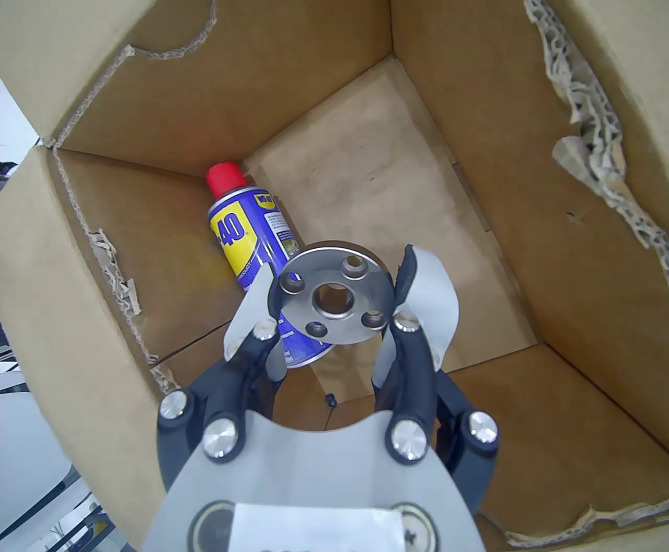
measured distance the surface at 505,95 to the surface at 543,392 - 19 cm
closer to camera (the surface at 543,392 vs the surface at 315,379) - the surface at 543,392
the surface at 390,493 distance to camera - 5 cm
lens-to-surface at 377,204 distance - 24 cm
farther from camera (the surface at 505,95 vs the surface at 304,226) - the surface at 304,226
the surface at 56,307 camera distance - 14 cm
